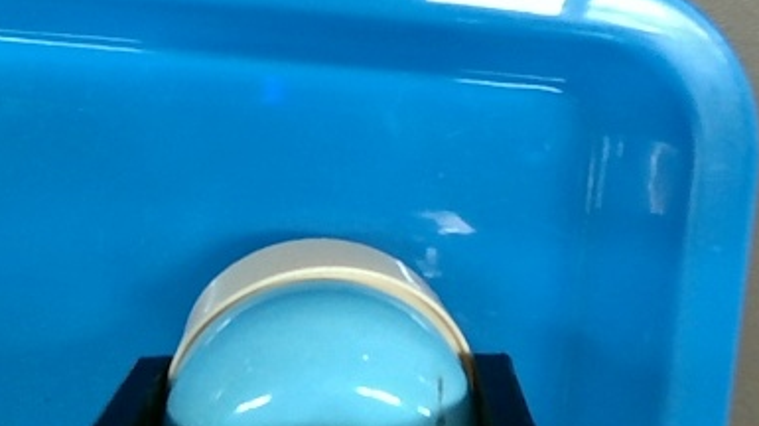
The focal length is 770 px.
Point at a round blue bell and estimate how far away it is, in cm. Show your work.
Location: (322, 409)
Edges: (166, 409), (476, 409)
Apparent size = 476 - 166 = 310 px
Real size: about 5.4 cm
Distance from the camera = focal length * real size / apparent size = 770 * 5.4 / 310 = 13.4 cm
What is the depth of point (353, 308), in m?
0.13
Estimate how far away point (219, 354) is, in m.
0.13
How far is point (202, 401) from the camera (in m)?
0.13
